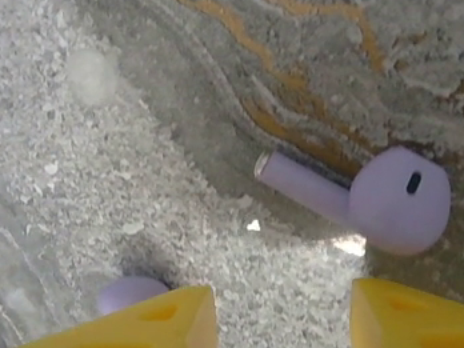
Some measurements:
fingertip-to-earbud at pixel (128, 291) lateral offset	3 cm to the left
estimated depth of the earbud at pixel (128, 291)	11 cm
